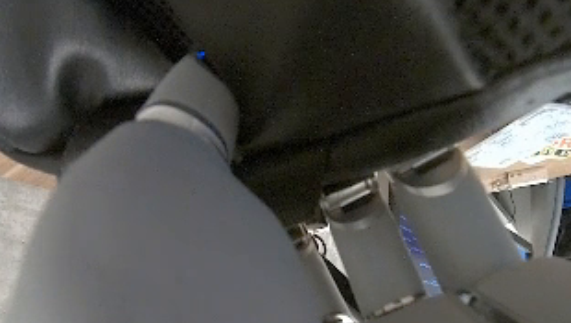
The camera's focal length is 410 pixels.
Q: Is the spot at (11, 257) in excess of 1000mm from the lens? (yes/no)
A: No
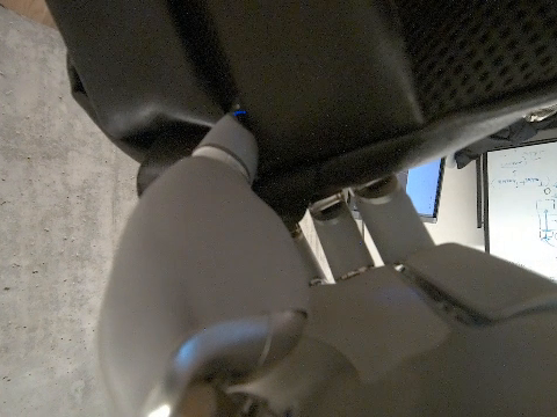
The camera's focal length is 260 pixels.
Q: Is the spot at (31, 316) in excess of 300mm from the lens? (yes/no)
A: Yes
